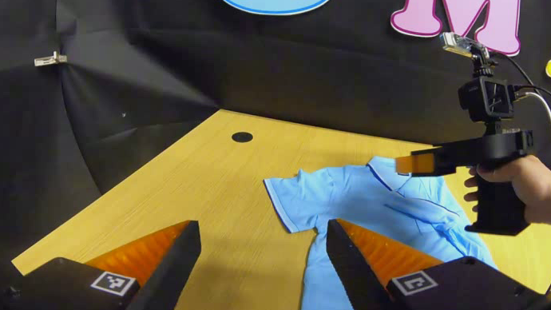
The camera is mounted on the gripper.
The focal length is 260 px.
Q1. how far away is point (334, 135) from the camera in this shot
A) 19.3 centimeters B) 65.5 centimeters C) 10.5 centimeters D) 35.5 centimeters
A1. B) 65.5 centimeters

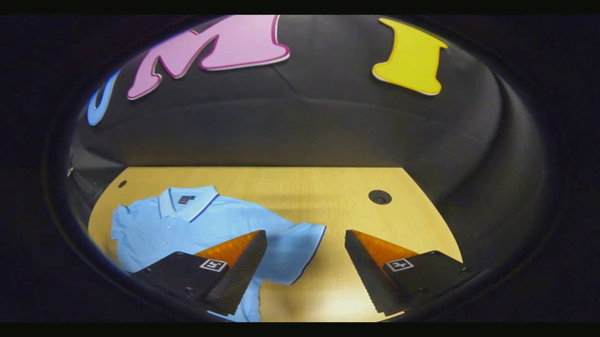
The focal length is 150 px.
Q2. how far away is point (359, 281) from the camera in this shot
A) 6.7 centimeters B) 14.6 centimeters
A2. B) 14.6 centimeters

